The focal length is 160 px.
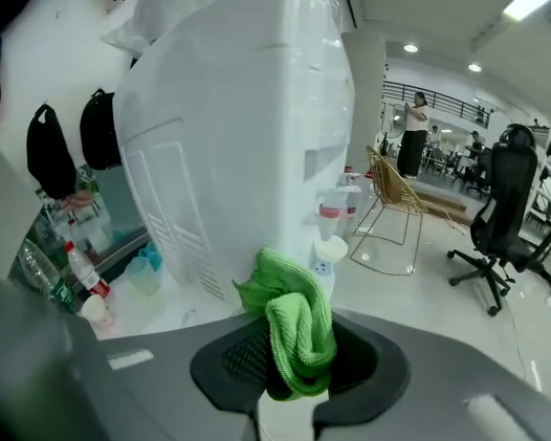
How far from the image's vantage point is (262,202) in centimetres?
10.9

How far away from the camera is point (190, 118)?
0.294 ft

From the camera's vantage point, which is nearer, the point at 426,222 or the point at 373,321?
the point at 373,321

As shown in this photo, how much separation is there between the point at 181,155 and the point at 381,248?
131.0cm

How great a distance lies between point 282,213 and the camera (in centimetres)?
9.8

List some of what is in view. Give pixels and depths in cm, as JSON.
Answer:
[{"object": "cloth", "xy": [294, 334], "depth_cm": 7.5}]

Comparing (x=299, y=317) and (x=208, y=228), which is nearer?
(x=299, y=317)

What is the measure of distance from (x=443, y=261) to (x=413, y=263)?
36.9cm

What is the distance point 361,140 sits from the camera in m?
1.28

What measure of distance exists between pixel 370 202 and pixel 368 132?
2.241 ft

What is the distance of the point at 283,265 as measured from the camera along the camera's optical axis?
0.334 ft

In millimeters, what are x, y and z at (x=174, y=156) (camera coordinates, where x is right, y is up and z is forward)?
(-81, 51, 115)

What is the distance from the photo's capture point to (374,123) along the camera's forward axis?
116.3 cm

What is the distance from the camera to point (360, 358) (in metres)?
0.05

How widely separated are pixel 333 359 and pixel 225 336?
0.203 ft

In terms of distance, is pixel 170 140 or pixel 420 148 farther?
pixel 420 148

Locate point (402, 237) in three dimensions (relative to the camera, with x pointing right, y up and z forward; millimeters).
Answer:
(1133, -138, 1135)

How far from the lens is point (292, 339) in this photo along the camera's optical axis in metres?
0.07
